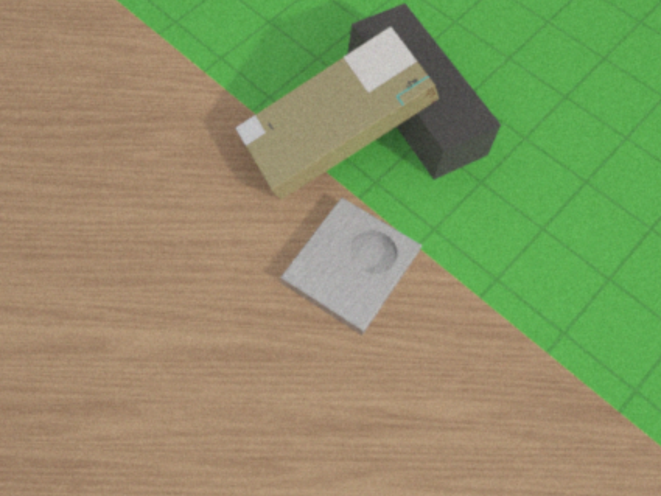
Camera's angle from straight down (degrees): 26
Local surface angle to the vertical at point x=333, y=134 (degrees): 69
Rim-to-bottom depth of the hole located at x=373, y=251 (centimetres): 0.6
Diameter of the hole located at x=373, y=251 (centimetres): 2.6
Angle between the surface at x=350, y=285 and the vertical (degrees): 90
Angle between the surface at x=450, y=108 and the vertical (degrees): 90
